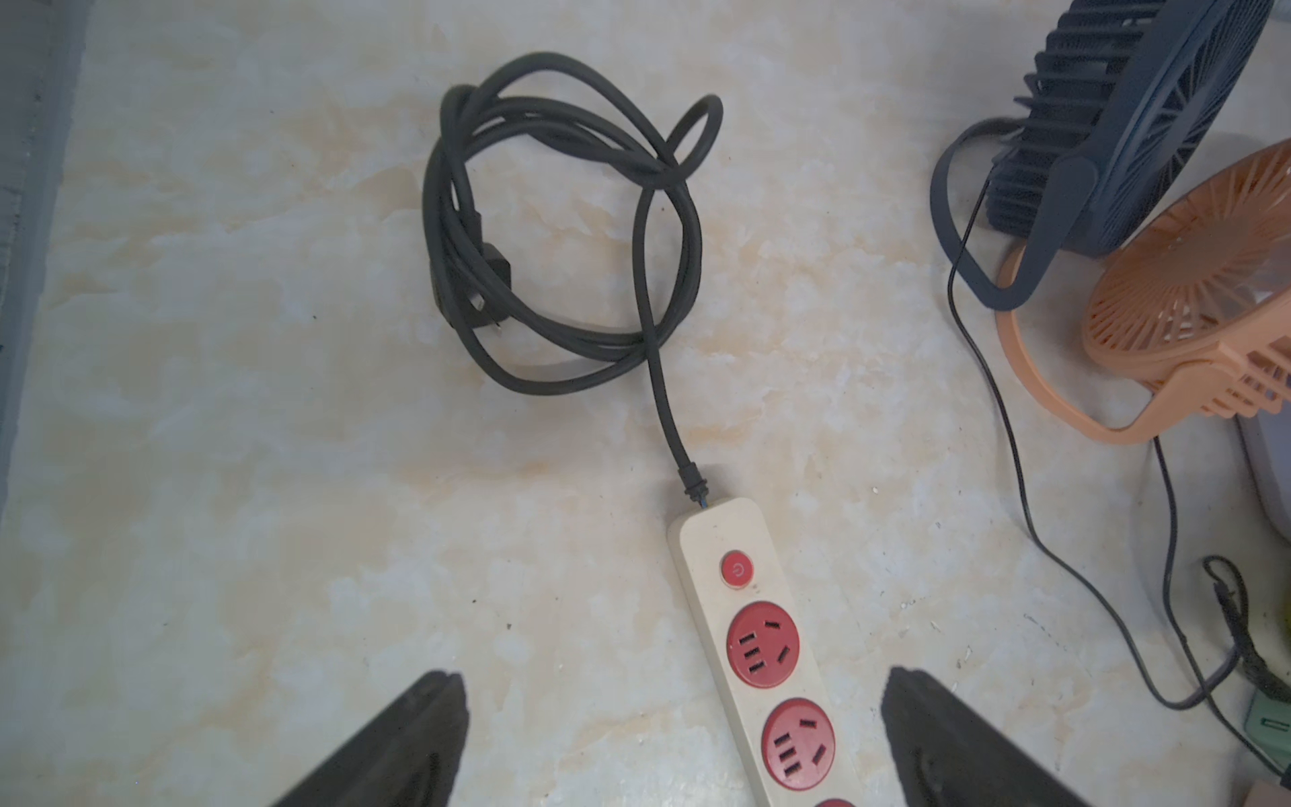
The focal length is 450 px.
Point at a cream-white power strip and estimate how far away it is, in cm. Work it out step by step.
Location: (800, 769)
Edge pixels: (714, 678), (808, 647)
Size in pixels = √((808 - 714)² + (678 - 647)²) = 99 px
Physical size ≈ 4.7 cm
Distance from the camera = focal length · physical size / size in pixels = 450 · 4.7 / 99 = 21.4 cm
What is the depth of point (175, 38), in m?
0.243
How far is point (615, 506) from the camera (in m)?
0.242
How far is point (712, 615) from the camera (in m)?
0.213
